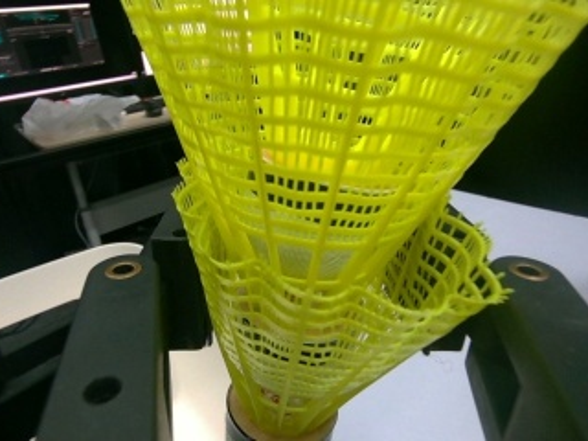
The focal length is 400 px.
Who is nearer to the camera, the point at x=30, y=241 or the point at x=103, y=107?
The point at x=103, y=107
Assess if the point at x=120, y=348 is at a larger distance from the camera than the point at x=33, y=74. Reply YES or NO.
NO
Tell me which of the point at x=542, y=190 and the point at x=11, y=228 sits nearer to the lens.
The point at x=542, y=190
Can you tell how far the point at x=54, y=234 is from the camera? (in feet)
Approximately 5.1 feet
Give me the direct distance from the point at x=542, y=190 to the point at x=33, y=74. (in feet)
Approximately 5.5 feet
